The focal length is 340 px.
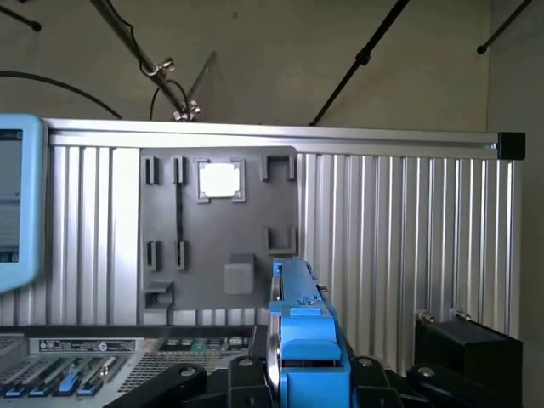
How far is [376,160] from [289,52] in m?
0.990

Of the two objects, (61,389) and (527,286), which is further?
(527,286)

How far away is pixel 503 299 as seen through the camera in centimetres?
47.4

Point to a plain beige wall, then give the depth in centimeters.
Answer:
(272,59), 129.0 centimeters

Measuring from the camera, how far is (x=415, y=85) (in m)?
1.325

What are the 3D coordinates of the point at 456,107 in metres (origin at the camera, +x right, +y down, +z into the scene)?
(0.741, -0.403, 1.330)

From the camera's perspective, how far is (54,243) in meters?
0.436

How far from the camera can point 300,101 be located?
4.243ft

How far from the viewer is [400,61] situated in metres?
1.325

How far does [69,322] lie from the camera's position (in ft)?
1.420

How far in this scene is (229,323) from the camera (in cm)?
45.2

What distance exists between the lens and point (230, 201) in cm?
44.5

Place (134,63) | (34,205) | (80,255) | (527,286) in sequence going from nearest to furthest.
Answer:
(34,205)
(80,255)
(527,286)
(134,63)

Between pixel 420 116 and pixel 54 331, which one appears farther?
pixel 420 116

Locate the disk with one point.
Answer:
(274, 347)

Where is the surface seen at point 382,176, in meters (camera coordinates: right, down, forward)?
(0.154, -0.044, 0.466)

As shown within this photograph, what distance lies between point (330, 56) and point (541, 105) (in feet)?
2.417

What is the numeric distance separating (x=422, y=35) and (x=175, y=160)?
1336 millimetres

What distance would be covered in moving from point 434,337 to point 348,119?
1.028m
